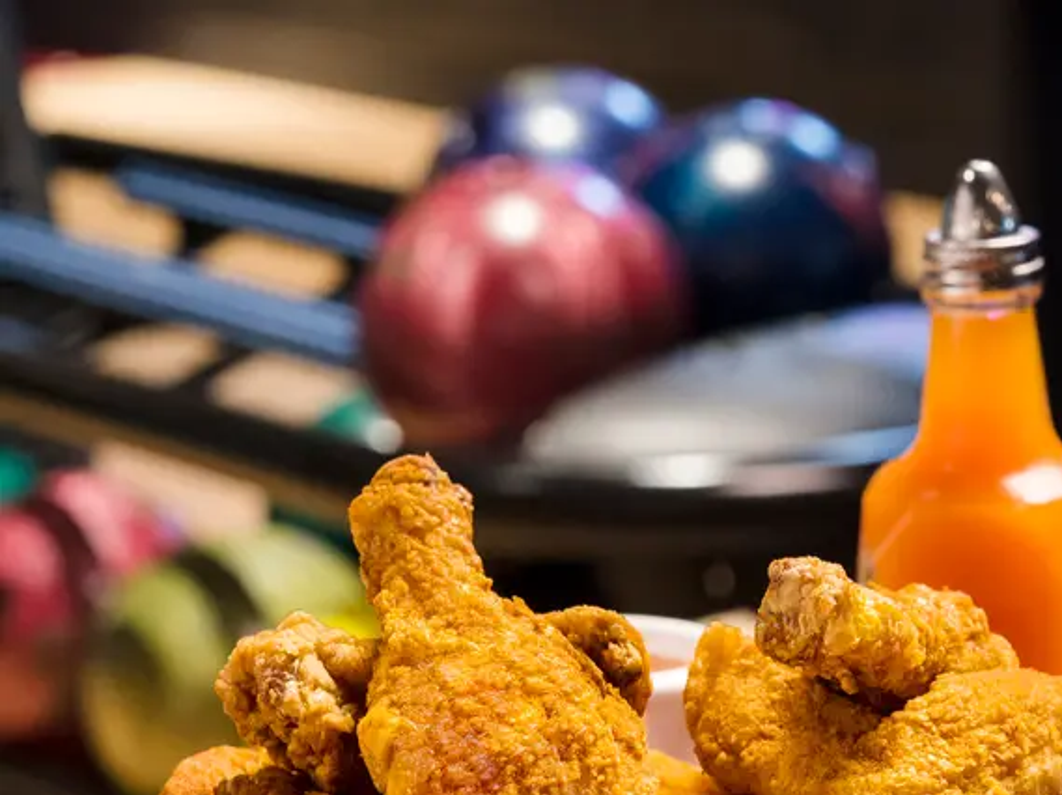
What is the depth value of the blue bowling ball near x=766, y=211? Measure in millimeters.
Around 2328 millimeters.
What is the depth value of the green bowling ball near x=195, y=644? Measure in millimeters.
Around 2147 millimeters.
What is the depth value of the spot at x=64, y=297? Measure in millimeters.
Around 2738 millimeters.
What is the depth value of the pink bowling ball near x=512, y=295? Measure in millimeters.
Around 2210 millimeters.
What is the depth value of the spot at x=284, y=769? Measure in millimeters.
Around 1294 millimeters.
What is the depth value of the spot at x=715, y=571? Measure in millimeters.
Around 2186 millimeters.
